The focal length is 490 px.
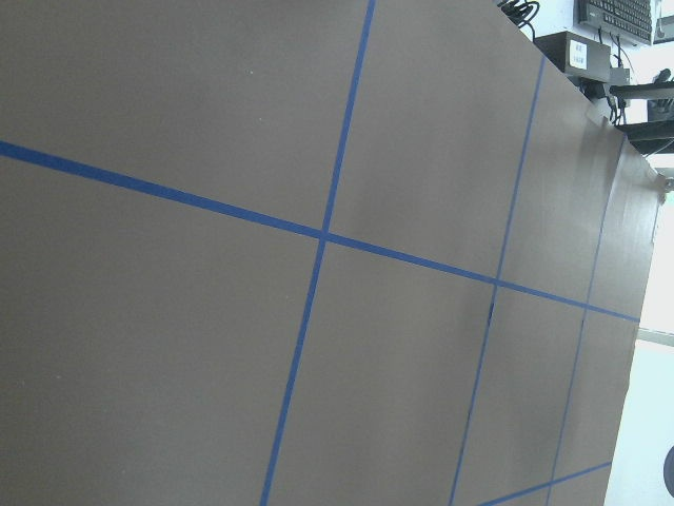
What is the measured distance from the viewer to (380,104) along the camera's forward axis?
0.592m

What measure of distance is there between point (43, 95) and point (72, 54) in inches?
1.54

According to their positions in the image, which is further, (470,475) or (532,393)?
(532,393)

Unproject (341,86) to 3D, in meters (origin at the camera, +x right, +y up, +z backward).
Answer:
(0.005, 0.188, -0.549)

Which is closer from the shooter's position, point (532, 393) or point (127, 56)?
point (127, 56)

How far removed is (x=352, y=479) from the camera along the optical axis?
0.633 metres

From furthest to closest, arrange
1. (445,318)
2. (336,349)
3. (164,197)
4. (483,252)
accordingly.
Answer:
(483,252) → (445,318) → (336,349) → (164,197)

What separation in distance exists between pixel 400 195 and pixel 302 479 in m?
0.367

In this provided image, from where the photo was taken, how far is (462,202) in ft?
2.384

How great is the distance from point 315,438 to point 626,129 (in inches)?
40.02

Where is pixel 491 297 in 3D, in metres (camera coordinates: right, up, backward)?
(0.255, -0.071, -0.808)

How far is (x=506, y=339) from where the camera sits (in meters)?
0.856

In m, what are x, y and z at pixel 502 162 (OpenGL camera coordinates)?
(0.267, 0.148, -0.786)

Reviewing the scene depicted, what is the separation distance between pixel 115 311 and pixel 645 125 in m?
1.187

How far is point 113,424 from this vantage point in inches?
16.68

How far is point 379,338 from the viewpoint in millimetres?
638

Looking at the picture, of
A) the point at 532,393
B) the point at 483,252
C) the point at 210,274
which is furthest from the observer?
the point at 532,393

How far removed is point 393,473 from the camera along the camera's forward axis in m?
0.689

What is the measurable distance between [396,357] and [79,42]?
50.4cm

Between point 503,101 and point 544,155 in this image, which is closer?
point 503,101

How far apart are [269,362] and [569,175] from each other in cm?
72.3

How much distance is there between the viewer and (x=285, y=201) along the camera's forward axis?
51.7 cm

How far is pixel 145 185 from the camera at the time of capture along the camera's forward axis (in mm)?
419
